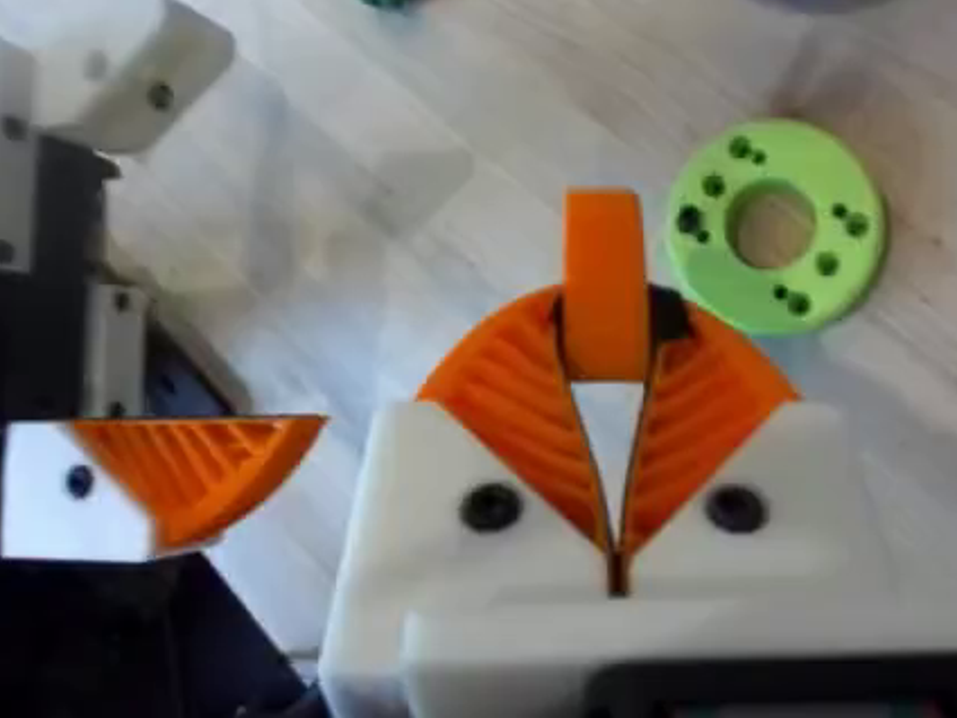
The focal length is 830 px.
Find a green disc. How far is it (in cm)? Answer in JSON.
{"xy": [773, 154], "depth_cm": 35.8}
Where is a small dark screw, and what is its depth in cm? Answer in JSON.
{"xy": [80, 477], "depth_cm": 25.2}
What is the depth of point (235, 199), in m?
0.478
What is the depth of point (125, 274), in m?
0.498
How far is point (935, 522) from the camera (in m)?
0.333
